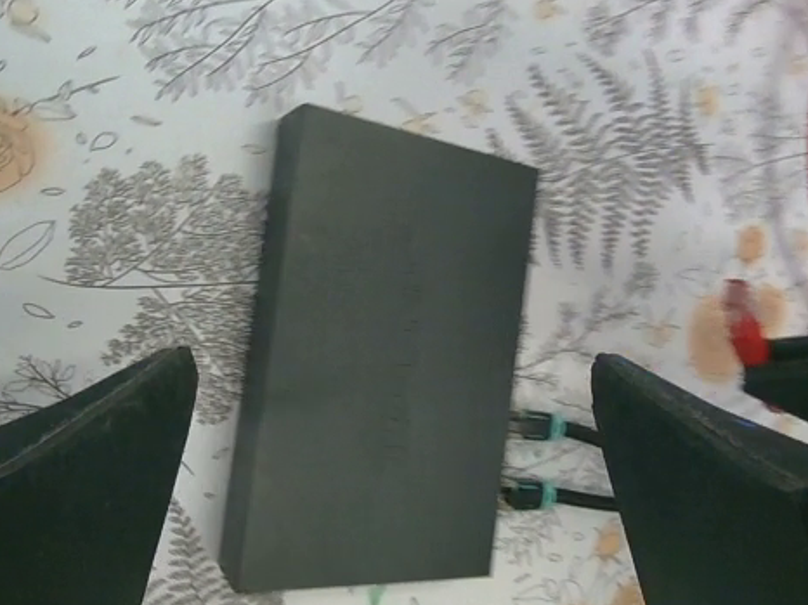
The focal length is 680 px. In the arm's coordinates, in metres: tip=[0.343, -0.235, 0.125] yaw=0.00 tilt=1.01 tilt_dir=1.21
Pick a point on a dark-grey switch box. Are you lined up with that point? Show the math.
Dark-grey switch box: at (394, 264)
Going straight down, the gripper lands at: (274, 351)
Offset right in the image ~ 0.042 m
Offset up in the image ~ 0.030 m
Image right, in the arm's axes = (cos(yaw), sin(yaw)) = (cos(0.00), sin(0.00)) = (1.000, 0.000)
Image up, in the arm's axes = (-sin(yaw), cos(yaw)) = (0.000, 1.000)
Move = offset right * image right + offset up * image up = 0.042 * (1.000, 0.000) + 0.030 * (0.000, 1.000) = (0.042, 0.030) m
New position = tip + move = (0.343, -0.235) + (0.042, 0.030) = (0.385, -0.205) m
Distance to move = sqrt(0.042**2 + 0.030**2) = 0.052 m
Lined up (within 0.02 m)? 0.052 >= 0.02, so no
